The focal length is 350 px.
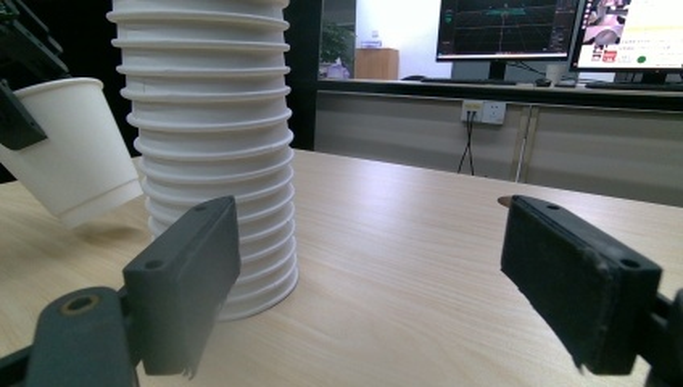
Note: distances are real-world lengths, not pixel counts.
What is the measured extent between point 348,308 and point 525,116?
1.451m

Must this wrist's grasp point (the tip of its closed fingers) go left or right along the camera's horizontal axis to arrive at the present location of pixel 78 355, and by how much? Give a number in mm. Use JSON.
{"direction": "left", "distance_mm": 47}

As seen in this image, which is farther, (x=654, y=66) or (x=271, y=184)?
(x=654, y=66)

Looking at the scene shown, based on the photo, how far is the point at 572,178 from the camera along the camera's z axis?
1378mm

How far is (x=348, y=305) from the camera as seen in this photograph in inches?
8.43

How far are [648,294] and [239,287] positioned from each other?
0.177 meters

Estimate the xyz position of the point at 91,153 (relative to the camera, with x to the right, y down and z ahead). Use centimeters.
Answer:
(-18.6, -2.9, 25.9)

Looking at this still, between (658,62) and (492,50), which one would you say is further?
(492,50)

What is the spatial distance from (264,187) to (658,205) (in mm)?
464

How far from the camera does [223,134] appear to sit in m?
0.168

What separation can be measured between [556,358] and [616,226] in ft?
0.801

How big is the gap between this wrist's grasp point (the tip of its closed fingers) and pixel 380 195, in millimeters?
297

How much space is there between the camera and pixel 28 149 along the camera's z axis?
0.238 meters

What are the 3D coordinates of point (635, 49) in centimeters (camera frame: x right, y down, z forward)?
(115.8, -56.6, 136.8)

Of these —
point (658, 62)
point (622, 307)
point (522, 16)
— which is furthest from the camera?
point (522, 16)

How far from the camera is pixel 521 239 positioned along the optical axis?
89 millimetres

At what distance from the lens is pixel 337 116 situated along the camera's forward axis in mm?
1827

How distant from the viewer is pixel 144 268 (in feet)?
0.210

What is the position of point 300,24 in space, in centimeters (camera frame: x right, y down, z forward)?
(-16.0, -66.5, 138.2)

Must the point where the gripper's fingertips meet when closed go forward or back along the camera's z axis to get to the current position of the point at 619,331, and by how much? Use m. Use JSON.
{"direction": "back", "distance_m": 0.049}

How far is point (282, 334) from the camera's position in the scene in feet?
0.622

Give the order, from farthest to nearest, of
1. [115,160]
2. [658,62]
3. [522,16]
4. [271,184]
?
[522,16] → [658,62] → [115,160] → [271,184]

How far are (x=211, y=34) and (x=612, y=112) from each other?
154.2cm

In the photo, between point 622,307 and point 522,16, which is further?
point 522,16

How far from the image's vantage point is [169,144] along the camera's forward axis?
167 mm

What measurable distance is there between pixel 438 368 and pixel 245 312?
0.354 ft

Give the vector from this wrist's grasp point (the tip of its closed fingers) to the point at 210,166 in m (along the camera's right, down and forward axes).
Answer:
(-0.072, -0.019, 0.058)
